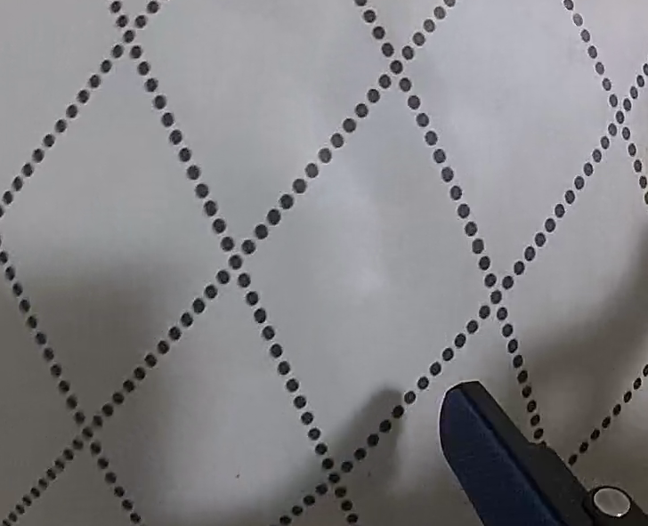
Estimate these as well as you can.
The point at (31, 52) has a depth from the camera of 12.2 cm.
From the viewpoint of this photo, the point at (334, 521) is 14.6 cm away.
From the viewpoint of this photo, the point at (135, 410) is 13.7 cm away.
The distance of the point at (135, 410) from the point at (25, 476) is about 4.5 cm.
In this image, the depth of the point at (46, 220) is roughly 12.8 cm.
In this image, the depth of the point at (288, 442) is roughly 14.1 cm.
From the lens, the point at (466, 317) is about 14.1 cm away.
